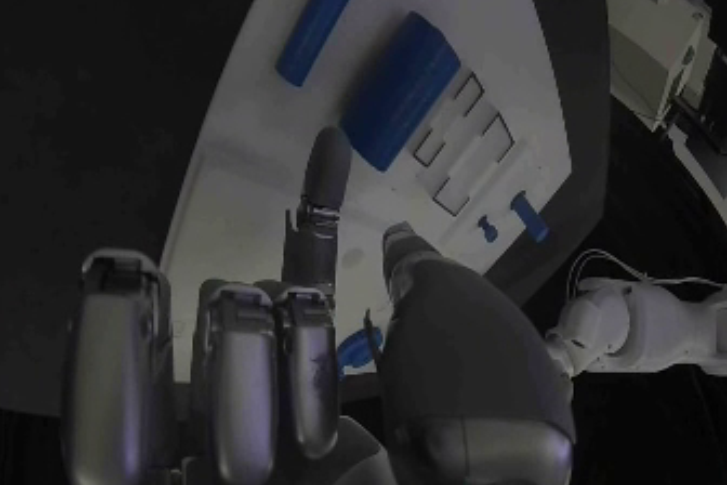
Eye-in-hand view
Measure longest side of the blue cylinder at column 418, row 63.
5.9 cm
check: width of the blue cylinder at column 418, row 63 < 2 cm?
nope
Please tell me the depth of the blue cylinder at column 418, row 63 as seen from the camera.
11.6 cm
